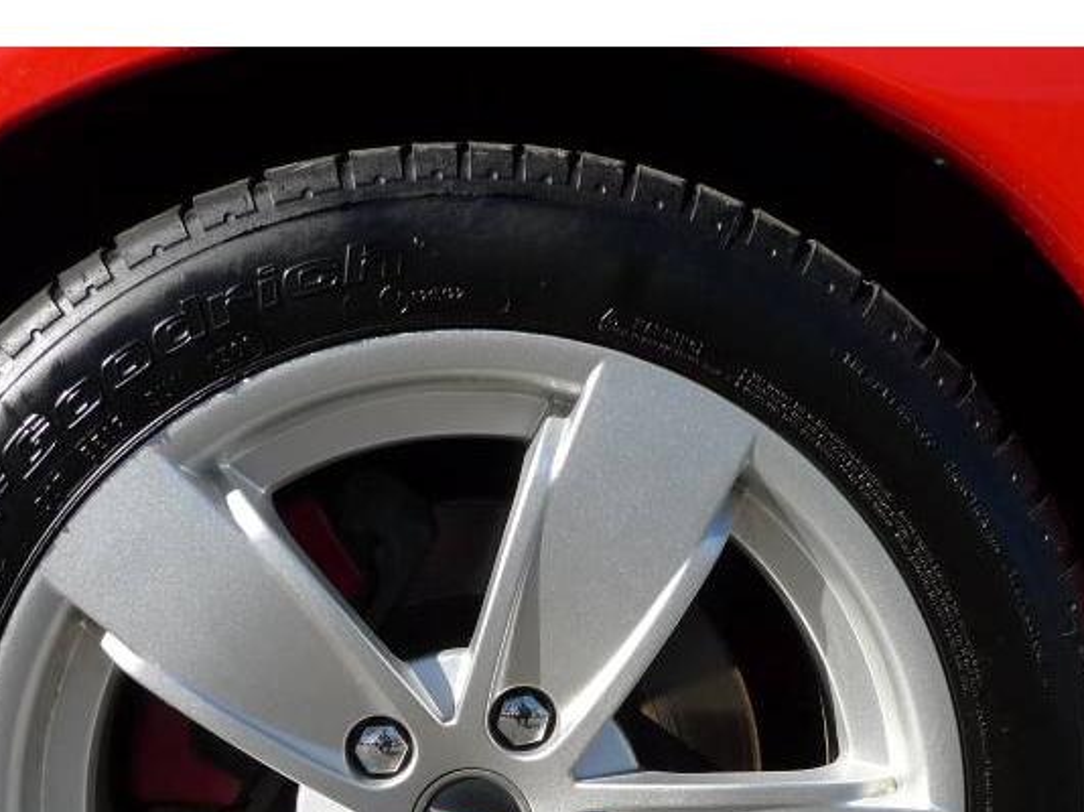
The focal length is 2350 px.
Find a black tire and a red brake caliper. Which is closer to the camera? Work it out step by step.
Black tire: pixel (431, 281), depth: about 112.8 cm
Red brake caliper: pixel (173, 737), depth: about 124.6 cm
Compare the depths: 112.8 < 124.6
Closer: black tire
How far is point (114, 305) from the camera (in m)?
1.13
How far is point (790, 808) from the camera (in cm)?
116.5
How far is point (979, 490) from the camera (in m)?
1.15
